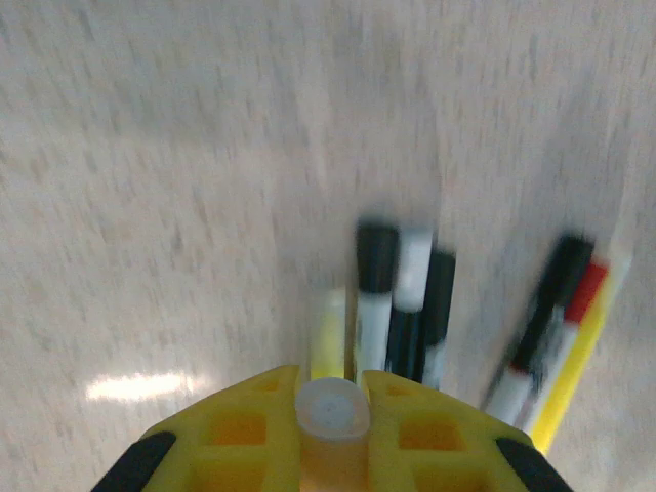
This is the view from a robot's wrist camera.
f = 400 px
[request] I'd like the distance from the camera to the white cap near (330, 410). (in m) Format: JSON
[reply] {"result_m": 0.070}
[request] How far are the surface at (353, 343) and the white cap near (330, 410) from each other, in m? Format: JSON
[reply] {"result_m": 0.118}
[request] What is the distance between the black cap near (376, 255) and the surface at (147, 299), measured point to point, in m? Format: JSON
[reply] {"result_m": 0.091}
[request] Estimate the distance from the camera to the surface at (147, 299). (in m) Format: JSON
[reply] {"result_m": 0.150}
